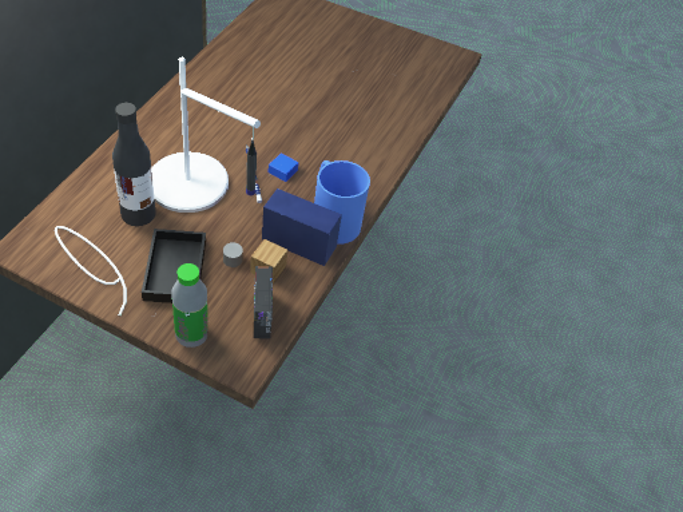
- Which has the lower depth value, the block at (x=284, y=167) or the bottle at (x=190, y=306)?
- The bottle is closer.
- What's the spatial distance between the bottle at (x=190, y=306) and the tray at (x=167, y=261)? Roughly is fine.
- Approximately 0.2 metres.
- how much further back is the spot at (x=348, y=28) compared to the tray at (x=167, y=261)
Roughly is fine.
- The gap is 0.5 metres.
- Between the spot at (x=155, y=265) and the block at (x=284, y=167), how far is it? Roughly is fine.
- They're about 0.3 metres apart.
